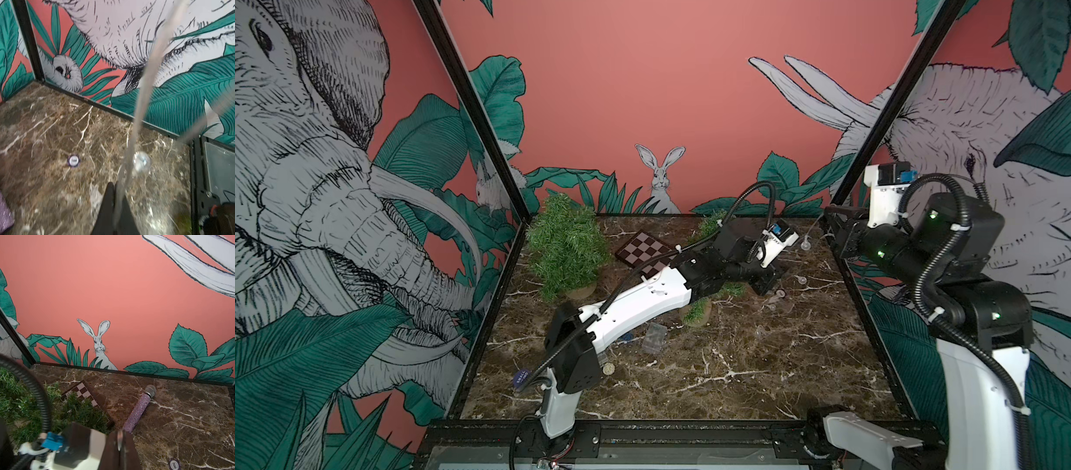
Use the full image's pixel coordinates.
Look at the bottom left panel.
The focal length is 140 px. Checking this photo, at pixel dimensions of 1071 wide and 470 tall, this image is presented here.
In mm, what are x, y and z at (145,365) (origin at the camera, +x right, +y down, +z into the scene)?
(152, 67, 762)

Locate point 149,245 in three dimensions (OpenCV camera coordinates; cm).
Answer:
(9.8, -31.0, 45.8)

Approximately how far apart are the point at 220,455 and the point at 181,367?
1.137ft

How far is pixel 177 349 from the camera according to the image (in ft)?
2.139

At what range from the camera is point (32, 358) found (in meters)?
0.989

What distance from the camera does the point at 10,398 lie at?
0.496m

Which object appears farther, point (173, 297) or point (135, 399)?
point (135, 399)

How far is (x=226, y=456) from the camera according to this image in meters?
0.461

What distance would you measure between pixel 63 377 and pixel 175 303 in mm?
680

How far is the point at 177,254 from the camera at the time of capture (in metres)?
0.453

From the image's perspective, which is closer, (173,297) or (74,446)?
(74,446)

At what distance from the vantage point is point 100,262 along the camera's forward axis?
525 mm

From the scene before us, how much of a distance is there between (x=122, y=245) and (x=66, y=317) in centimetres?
39.1

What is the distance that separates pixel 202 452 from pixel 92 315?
653mm

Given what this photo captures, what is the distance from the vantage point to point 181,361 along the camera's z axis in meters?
0.684

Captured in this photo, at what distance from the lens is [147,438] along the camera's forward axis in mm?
536

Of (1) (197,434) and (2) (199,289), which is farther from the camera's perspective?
(1) (197,434)

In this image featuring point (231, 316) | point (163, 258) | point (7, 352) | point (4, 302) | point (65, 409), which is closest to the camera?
point (65, 409)

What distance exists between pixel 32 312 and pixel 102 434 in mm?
766

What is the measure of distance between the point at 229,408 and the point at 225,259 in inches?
19.75

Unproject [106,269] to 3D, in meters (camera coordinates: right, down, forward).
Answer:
(-0.039, -0.279, 0.534)

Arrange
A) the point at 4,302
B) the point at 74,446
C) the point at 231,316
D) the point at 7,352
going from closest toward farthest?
the point at 74,446
the point at 231,316
the point at 4,302
the point at 7,352

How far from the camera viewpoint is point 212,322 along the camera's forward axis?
0.540 metres
